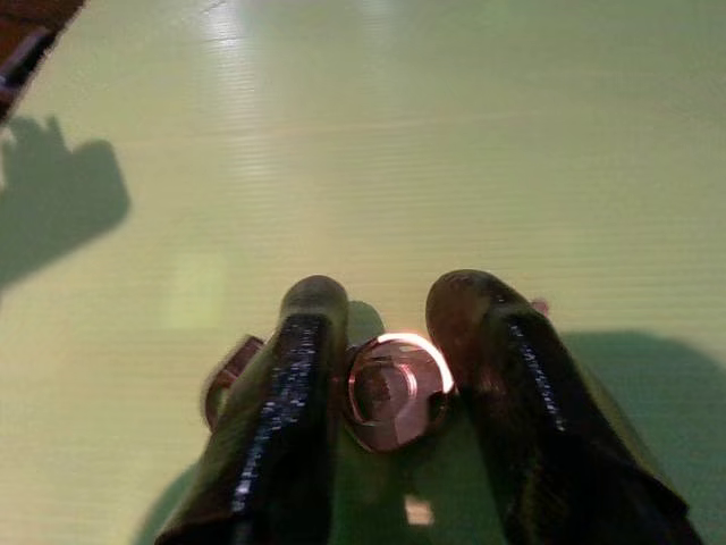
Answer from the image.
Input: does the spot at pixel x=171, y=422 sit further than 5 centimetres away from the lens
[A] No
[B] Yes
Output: B
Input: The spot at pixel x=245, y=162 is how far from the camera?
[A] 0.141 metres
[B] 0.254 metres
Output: A
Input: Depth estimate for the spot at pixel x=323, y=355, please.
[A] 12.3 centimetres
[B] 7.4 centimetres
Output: B
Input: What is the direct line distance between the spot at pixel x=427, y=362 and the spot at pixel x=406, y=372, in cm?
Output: 0.6 centimetres
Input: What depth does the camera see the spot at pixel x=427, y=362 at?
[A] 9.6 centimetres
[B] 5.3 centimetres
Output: A
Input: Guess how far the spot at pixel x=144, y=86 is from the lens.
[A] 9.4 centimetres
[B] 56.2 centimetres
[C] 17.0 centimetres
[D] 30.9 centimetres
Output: C
